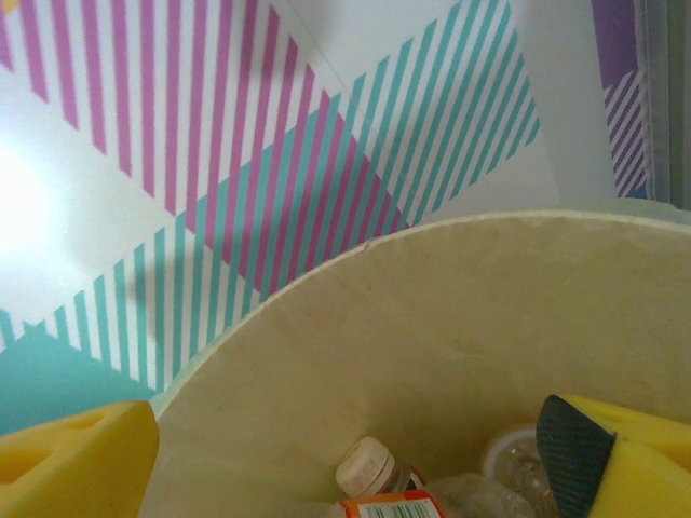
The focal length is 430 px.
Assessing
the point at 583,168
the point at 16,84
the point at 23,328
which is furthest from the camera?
the point at 583,168

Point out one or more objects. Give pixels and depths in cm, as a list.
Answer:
- capped bottle [365, 466]: 22.5 cm

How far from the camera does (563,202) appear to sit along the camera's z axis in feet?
0.86

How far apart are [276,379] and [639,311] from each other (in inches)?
5.85

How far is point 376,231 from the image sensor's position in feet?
0.76

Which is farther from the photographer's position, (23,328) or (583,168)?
(583,168)

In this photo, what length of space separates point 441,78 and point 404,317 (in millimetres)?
111

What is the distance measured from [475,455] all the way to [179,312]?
18.7cm

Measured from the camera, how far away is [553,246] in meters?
0.15

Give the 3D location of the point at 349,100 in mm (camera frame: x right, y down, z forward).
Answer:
(4, -71, 187)

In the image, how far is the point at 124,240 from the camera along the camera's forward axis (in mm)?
190

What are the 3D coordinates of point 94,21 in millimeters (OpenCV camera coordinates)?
(-84, -82, 144)

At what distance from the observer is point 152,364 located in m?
0.23

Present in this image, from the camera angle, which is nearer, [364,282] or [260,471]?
[364,282]

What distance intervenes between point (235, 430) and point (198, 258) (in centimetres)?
8.2

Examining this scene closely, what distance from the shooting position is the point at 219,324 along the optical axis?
0.23 metres

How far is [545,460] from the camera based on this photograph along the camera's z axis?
91 mm

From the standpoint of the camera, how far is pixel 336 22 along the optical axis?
0.551 ft
